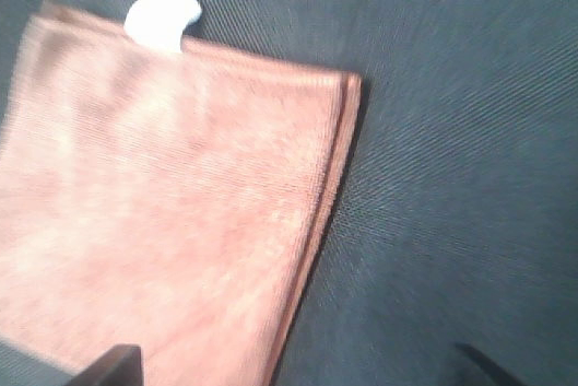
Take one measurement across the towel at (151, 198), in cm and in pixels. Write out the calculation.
Actual size: about 14.9 cm
Endpoints: (103, 347), (203, 42)
Size in pixels = sqrt((203 - 103)^2 + (347 - 42)^2) = 321 px
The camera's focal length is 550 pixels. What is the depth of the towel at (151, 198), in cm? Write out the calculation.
Depth = focal length * actual size / size in pixels = 550 * 14.9 / 321 = 25.5 cm
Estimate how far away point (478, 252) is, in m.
0.226
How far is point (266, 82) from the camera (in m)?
0.243
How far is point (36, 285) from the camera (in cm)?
27.1
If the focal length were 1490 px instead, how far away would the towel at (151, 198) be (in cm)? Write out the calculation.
Depth = focal length * actual size / size in pixels = 1490 * 14.9 / 321 = 69.2 cm
